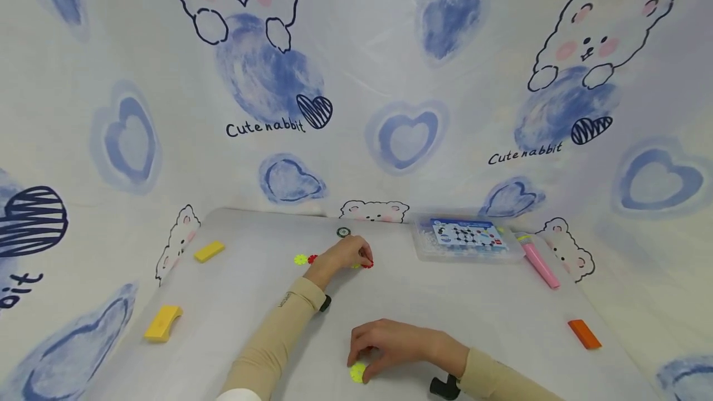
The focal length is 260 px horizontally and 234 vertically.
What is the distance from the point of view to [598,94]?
0.543 metres

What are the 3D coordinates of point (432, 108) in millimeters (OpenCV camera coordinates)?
(144, -201, 509)

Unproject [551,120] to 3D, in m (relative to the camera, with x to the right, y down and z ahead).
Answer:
(0.430, -0.197, 0.578)

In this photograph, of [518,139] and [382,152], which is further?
[518,139]

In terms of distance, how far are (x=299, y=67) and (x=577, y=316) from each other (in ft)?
2.721

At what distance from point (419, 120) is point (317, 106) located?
203 millimetres

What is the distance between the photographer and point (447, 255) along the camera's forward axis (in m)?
0.684

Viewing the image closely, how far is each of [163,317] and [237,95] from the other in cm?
47.8

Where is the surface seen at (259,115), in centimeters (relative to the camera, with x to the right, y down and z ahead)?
(-20.4, -19.2, 52.6)

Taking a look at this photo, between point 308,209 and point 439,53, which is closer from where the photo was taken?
point 439,53

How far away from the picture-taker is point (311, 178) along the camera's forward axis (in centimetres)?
66.1

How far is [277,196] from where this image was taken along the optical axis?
0.703 metres

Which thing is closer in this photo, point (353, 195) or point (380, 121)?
point (380, 121)

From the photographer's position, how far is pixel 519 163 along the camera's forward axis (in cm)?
65.9

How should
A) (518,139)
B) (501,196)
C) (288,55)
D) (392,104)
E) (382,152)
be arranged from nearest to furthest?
1. (288,55)
2. (392,104)
3. (382,152)
4. (518,139)
5. (501,196)

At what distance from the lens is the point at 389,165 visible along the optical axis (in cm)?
57.1

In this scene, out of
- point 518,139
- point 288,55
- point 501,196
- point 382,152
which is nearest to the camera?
point 288,55

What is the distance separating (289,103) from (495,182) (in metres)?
0.554

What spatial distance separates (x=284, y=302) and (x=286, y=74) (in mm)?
431

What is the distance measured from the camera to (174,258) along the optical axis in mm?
577

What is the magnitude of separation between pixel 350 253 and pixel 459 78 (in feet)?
1.450

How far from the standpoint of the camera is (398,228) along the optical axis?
0.787 meters

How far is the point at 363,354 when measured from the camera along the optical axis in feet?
1.608
